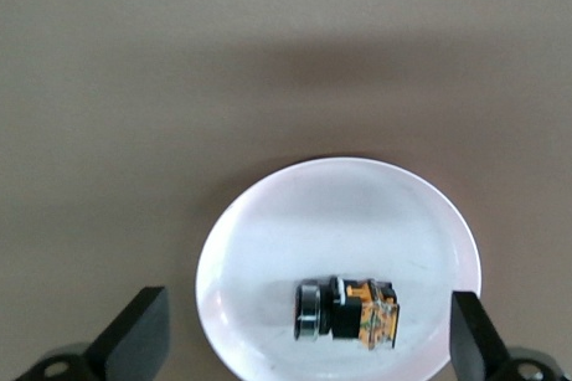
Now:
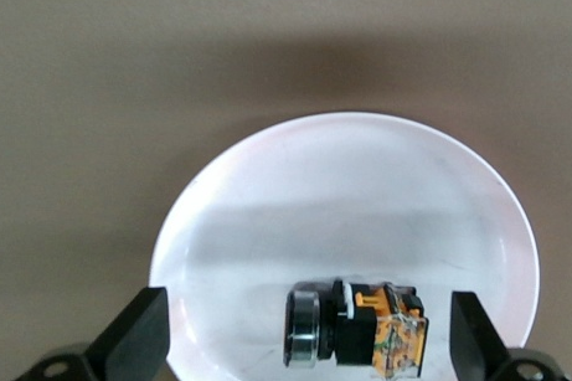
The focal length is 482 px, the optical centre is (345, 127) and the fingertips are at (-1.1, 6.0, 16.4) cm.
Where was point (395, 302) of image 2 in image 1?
[375, 292]
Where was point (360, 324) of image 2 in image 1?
[350, 309]
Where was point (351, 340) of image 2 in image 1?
[344, 321]
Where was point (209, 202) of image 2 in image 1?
[239, 221]
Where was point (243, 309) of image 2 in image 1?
[263, 299]
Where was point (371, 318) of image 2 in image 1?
[358, 304]
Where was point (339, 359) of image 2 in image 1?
[334, 334]
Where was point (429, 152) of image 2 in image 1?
[401, 184]
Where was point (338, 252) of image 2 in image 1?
[333, 256]
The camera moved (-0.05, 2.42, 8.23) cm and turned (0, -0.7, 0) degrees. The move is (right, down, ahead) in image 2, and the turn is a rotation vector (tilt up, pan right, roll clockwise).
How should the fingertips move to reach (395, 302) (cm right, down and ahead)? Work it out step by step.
In image 1: (375, 292)
Lens distortion: small
Without the rotation = (375, 292) rotated by (0, 0.7, 0) degrees = (381, 292)
Parallax in x = 381 − 395 = -14 px
Pixels from centre = 381 − 345 = 36 px
Depth = (focal length × move right − pixels from centre × move ahead) / parallax = (482 × (-0.05) − 36 × 8.23) / (-14) = (-24.1 − 296.28) / (-14) = -320.38 / (-14) = 22.9 cm
Right of the camera = (x − centre x) × depth / focal length = (395 − 345) × 22.9 / 482 = 2.4 cm
Down from the camera = (y − centre y) × depth / focal length = (302 − 127) × 22.9 / 482 = 8.3 cm
Offset = (right, down, depth) − fingertips = (2.4, 8.3, 22.9) − (-1.1, 6.0, 16.4) = (3.5, 2.3, 6.5) cm
Is that point where the fingertips would close? no
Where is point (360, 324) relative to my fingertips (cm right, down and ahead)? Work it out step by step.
In image 1: (350, 309)
Lens distortion: small
Without the rotation = (350, 309) rotated by (0, 0.7, 0) degrees = (356, 309)
Parallax in y = 309 − 324 = -15 px
Pixels from centre = 309 − 127 = 182 px
Depth = (focal length × move down − pixels from centre × move ahead) / parallax = (482 × 2.42 − 182 × 8.23) / (-15) = (1166.44 − 1497.86) / (-15) = -331.42 / (-15) = 22.1 cm
Right of the camera = (x − centre x) × depth / focal length = (360 − 345) × 22.1 / 482 = 0.7 cm
Down from the camera = (y − centre y) × depth / focal length = (324 − 127) × 22.1 / 482 = 9.0 cm
Offset = (right, down, depth) − fingertips = (0.7, 9.0, 22.1) − (-1.1, 6.0, 16.4) = (1.8, 3.0, 5.7) cm
Is that point where the fingertips would close? no
